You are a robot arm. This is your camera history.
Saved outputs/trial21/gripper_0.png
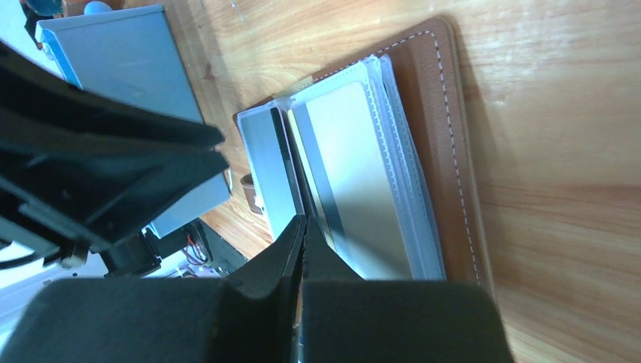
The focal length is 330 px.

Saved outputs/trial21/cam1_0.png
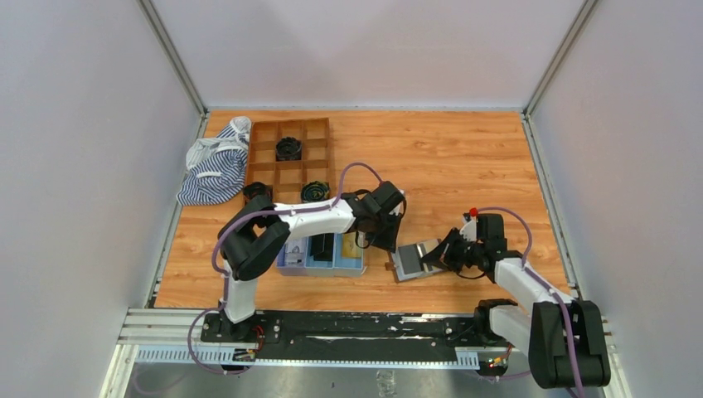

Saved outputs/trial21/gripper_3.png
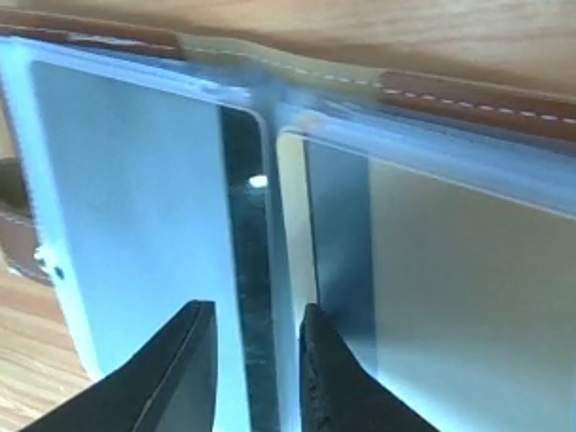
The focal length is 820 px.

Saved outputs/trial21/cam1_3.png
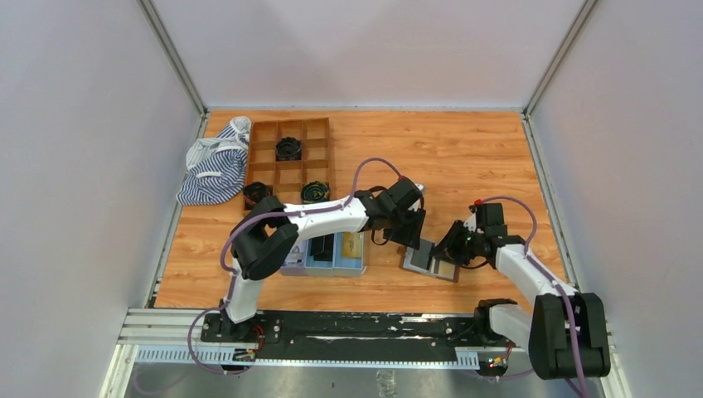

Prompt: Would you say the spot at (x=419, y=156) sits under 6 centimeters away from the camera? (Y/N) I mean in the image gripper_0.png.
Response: N

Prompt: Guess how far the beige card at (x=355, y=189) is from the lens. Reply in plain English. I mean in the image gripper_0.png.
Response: The camera's distance to the beige card at (x=355, y=189) comes out to 11.9 centimeters.

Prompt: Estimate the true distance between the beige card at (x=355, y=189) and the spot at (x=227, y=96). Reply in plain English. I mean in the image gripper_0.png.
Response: The direct distance between the beige card at (x=355, y=189) and the spot at (x=227, y=96) works out to 13.4 centimeters.

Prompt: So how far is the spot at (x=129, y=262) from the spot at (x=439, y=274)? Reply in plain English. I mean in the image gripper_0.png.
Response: The actual distance between the spot at (x=129, y=262) and the spot at (x=439, y=274) is close to 50.9 centimeters.

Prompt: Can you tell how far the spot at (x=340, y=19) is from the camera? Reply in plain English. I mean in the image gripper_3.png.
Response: The spot at (x=340, y=19) sits 12.9 centimeters from the camera.

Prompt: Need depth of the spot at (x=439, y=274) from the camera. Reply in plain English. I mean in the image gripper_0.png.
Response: The spot at (x=439, y=274) lies at roughly 11.1 centimeters from the camera.

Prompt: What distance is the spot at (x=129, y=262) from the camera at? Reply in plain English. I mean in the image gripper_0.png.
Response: The estimated depth of the spot at (x=129, y=262) from the camera is 49.0 centimeters.

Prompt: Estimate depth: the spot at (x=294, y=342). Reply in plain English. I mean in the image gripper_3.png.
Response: The z-distance from the camera to the spot at (x=294, y=342) is 15.7 centimeters.

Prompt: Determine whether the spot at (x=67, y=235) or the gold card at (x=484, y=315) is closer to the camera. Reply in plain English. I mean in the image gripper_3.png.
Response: When the spot at (x=67, y=235) and the gold card at (x=484, y=315) are compared by distance to the camera, the closer is the gold card at (x=484, y=315).

